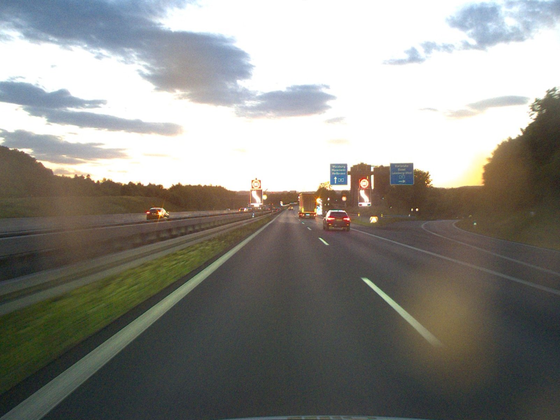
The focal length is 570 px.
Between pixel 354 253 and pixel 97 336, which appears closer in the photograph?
pixel 97 336

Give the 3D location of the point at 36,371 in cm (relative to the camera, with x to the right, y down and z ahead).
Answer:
(-229, 145, 541)

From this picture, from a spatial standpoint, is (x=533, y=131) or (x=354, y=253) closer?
(x=354, y=253)

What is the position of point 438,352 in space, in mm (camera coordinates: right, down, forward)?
(1697, 1459, 6005)

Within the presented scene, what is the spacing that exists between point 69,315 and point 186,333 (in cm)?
175

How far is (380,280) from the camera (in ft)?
39.7

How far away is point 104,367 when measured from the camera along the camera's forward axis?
5.45 meters

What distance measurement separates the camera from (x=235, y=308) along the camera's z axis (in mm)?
8631

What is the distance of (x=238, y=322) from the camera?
300 inches

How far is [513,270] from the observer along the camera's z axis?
14741 millimetres

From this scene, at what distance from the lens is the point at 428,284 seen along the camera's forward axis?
11.6 meters

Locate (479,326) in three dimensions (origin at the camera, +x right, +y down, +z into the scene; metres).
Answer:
(2.64, 1.46, 7.37)

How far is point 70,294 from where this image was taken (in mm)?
8351

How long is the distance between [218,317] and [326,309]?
1643mm

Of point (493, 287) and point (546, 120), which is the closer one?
point (493, 287)

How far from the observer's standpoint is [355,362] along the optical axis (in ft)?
18.5

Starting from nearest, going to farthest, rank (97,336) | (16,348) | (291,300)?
(16,348) → (97,336) → (291,300)

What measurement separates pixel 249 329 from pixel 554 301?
18.4 ft

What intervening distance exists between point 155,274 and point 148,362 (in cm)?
675

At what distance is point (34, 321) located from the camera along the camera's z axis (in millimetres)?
6799

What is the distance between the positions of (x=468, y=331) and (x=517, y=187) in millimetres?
52450

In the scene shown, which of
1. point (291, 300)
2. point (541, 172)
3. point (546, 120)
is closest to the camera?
point (291, 300)

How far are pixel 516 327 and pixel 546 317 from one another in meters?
0.98
